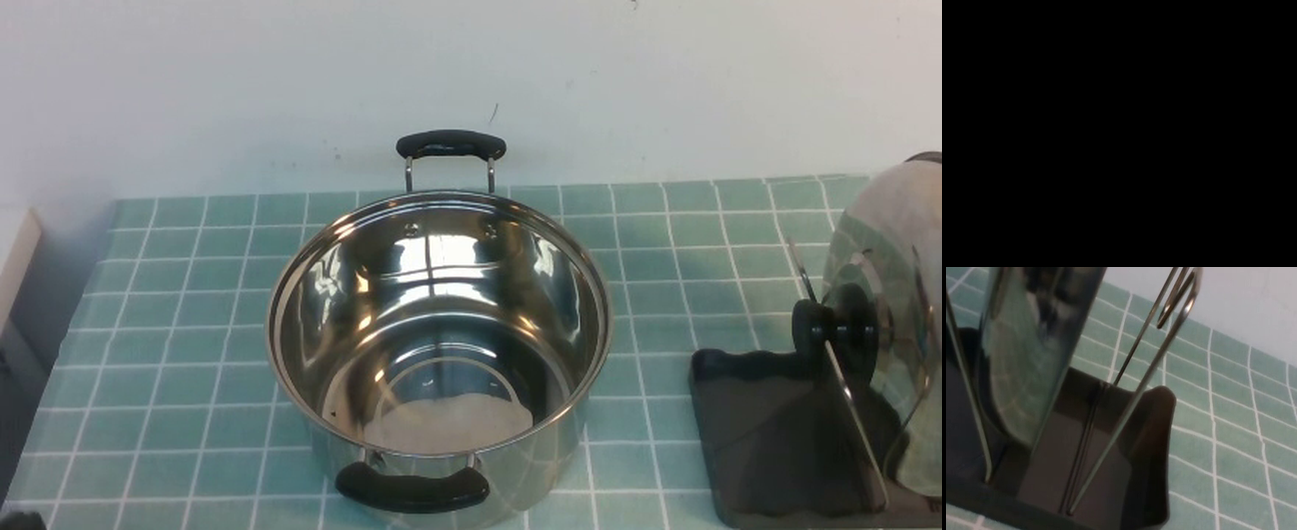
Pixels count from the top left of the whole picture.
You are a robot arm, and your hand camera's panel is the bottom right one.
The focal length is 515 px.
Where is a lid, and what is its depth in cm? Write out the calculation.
Location: (1039, 326)
Opposite edges: (985, 305), (1077, 341)
Size in pixels = √((1077 - 985)² + (341 - 305)²) = 99 px
Physical size ≈ 3.8 cm
Depth = focal length · physical size / size in pixels = 515 · 3.8 / 99 = 19.8 cm
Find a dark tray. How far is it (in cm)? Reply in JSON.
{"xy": [1120, 513], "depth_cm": 32.9}
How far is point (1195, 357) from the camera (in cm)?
51.7
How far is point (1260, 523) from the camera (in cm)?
38.2
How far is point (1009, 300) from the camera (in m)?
0.18
